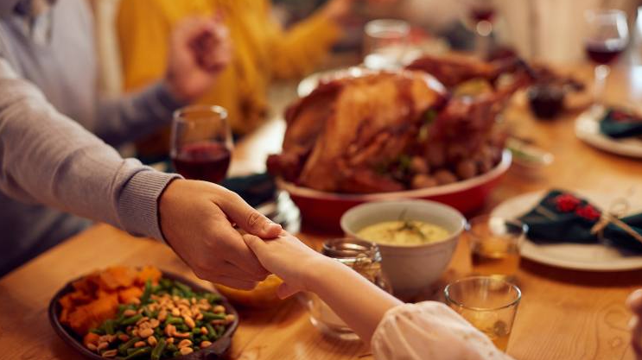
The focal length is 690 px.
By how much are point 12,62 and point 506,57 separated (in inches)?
56.3

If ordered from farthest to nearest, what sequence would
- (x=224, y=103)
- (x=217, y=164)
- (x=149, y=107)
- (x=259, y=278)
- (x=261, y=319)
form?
(x=224, y=103)
(x=149, y=107)
(x=217, y=164)
(x=261, y=319)
(x=259, y=278)

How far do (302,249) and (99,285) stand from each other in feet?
1.30

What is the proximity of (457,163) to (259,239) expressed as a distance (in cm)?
68

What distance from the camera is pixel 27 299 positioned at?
118 centimetres

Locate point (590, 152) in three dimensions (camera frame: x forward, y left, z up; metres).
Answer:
(1.79, -0.70, 0.07)

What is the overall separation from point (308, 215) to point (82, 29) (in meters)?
0.96

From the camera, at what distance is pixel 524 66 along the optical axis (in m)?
1.72

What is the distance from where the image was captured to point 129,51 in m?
2.59

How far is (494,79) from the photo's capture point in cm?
181

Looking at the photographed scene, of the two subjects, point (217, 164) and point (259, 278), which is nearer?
point (259, 278)

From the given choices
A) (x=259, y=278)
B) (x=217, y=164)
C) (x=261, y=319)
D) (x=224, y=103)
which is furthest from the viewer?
(x=224, y=103)

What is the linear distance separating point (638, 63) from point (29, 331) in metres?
2.72

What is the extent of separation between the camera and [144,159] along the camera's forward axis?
2.45 m

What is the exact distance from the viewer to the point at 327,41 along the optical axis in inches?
122

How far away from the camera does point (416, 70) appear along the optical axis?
182 cm

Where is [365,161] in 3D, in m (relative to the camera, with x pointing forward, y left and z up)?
(1.37, -0.09, 0.04)

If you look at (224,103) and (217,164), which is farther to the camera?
(224,103)

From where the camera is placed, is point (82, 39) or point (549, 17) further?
point (549, 17)

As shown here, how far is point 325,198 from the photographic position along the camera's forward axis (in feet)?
4.42

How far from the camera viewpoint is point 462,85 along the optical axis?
2.02 meters

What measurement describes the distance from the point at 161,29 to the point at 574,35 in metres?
1.90

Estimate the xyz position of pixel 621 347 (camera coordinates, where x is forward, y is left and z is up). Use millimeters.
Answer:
(986, -429, -239)
